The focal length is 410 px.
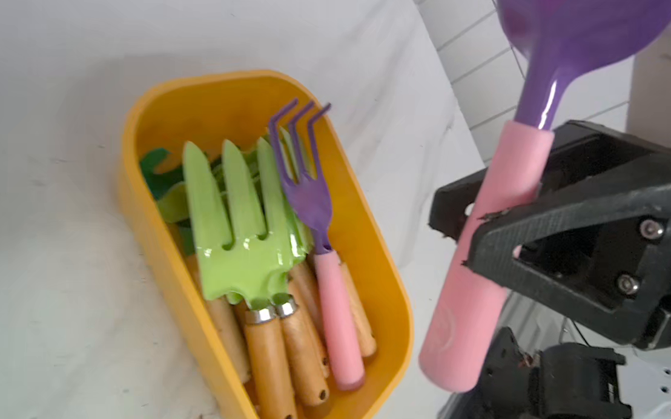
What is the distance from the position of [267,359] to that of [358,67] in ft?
1.162

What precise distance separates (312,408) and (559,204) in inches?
8.72

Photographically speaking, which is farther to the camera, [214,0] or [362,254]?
[214,0]

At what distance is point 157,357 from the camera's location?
26.8 cm

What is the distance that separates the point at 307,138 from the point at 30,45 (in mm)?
182

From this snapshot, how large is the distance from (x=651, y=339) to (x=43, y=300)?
11.35 inches

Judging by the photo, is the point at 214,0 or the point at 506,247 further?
the point at 214,0

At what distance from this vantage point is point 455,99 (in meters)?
0.670

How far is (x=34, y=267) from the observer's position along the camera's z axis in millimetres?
238

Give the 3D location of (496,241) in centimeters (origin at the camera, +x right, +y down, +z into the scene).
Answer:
(5.0, 0.9, 12.4)

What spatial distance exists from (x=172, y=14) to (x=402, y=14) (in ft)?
1.271

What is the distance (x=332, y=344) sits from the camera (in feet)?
0.952

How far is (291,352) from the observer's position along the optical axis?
281mm

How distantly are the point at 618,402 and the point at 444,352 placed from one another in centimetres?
32.9

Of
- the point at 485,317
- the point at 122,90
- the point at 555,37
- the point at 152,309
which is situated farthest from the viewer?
the point at 122,90

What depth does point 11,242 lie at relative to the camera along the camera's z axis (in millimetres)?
235

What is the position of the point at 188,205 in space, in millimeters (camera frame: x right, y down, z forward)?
(-94, -2, 267)

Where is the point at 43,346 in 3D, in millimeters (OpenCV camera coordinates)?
(-160, 71, 232)

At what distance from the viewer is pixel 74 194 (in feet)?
0.852

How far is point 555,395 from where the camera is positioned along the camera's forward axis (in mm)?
390

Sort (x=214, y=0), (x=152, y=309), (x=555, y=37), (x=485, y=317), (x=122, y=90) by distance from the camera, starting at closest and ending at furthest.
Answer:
(x=555, y=37) → (x=485, y=317) → (x=152, y=309) → (x=122, y=90) → (x=214, y=0)

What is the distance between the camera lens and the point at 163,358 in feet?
0.888

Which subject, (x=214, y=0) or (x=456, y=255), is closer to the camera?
(x=456, y=255)
